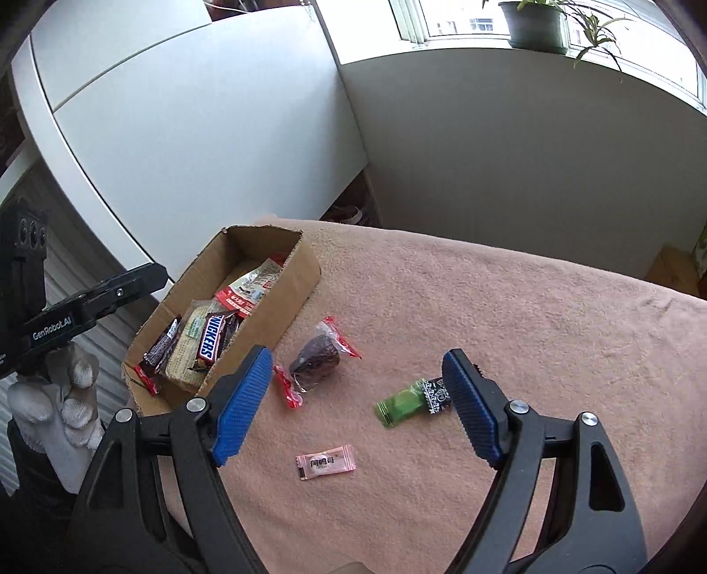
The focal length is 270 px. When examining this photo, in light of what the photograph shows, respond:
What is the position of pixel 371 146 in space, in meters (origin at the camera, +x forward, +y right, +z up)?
(0.727, 0.048, 0.385)

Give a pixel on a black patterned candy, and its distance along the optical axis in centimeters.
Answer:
[435, 393], 19.3 centimeters

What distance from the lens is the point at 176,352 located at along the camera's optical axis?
24.5 cm

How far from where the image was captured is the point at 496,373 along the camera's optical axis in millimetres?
193

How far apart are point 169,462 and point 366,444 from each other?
234mm

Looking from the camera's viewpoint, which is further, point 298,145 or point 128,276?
point 298,145

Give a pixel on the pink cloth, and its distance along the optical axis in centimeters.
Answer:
[508,309], 22.4 centimeters

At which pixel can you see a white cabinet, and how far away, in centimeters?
[199,133], 34.2 centimeters

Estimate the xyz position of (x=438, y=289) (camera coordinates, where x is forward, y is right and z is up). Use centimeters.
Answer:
(26.3, 8.4, -1.1)

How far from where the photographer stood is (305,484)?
0.173m

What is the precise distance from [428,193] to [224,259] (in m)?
0.612

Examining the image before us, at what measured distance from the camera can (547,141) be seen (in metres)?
0.452

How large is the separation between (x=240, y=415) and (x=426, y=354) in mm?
179

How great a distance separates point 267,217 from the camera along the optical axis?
20.13 inches

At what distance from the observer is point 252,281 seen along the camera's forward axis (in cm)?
31.9

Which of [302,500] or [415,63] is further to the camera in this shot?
[415,63]

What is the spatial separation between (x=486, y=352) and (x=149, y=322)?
15.25 inches

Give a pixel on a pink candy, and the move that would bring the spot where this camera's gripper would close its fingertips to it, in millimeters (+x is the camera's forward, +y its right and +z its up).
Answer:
(326,462), offset (53, -24, -110)

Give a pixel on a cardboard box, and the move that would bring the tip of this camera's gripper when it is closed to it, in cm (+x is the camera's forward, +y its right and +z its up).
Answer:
(287,283), offset (13.8, -6.8, 3.3)

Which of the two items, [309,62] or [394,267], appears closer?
[394,267]

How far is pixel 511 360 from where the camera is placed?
0.195 metres

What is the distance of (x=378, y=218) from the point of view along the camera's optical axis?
36.96 inches

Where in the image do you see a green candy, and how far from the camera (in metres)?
[400, 404], 0.200 metres
